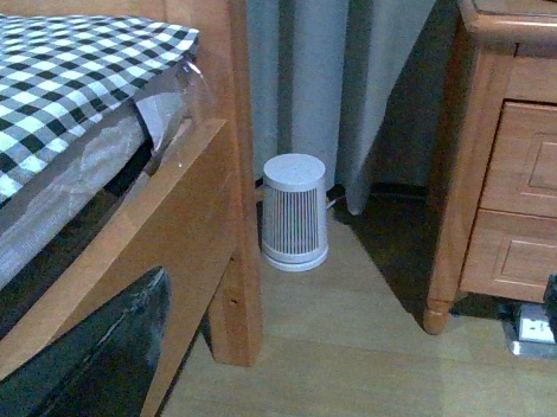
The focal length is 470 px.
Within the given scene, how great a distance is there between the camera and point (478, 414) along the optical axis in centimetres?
65.6

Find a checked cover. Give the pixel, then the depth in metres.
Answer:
(32, 89), 0.283 metres

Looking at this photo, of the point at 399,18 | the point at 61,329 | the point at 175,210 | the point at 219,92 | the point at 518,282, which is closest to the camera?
the point at 61,329

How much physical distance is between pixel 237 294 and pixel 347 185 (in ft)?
1.500

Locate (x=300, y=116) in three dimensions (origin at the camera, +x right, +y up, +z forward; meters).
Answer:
(0.043, 0.176, 0.903)

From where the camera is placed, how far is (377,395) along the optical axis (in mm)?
691

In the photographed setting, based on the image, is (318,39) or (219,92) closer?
(219,92)

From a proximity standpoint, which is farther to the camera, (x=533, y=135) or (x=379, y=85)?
(x=379, y=85)

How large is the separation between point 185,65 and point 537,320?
2.100ft

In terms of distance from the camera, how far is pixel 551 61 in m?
0.462

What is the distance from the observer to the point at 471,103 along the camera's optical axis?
51.0 cm

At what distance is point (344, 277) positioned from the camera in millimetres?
897

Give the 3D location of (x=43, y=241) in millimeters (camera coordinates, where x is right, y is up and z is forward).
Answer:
(-138, -19, 289)

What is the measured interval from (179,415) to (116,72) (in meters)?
0.521

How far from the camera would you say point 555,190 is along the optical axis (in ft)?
1.758

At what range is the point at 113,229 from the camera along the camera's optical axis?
32.4 cm

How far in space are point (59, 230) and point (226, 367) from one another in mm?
500

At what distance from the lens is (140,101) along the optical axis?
37.1 centimetres
